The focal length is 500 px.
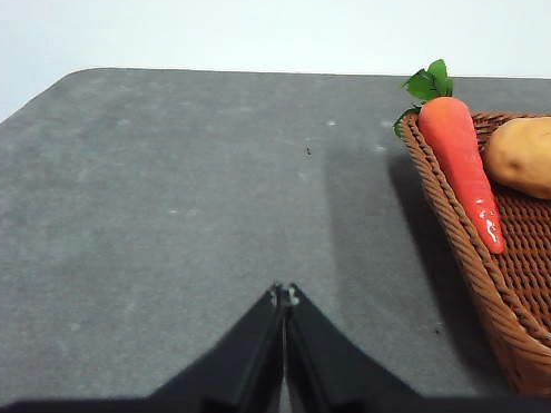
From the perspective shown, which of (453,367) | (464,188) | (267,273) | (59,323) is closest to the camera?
(453,367)

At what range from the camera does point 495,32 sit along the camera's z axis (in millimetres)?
703

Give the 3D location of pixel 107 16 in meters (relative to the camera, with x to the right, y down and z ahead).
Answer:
(-0.232, -0.263, 0.702)

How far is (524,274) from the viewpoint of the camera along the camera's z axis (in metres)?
0.33

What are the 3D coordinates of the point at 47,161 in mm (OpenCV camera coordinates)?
(-206, -40, 463)

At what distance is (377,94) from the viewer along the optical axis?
66.4 centimetres

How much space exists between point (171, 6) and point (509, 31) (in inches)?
18.49

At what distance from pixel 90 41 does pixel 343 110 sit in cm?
37.9

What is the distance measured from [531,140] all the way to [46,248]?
356 mm

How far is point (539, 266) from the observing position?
0.33 meters

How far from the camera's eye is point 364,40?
71.2 cm

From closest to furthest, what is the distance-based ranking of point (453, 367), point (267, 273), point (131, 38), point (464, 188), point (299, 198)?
point (453, 367) → point (267, 273) → point (464, 188) → point (299, 198) → point (131, 38)

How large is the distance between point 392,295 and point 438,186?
0.08m

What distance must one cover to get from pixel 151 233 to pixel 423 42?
1.706 ft

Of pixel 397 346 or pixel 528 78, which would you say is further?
pixel 528 78

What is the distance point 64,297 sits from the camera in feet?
1.01

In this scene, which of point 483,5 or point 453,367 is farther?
point 483,5

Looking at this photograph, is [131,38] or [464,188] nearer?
[464,188]

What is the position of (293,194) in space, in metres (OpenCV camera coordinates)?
(0.015, -0.010, 0.422)

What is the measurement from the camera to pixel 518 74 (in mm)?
732

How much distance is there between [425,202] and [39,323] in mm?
293

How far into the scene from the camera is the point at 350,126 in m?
0.56

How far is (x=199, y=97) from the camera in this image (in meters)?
0.64
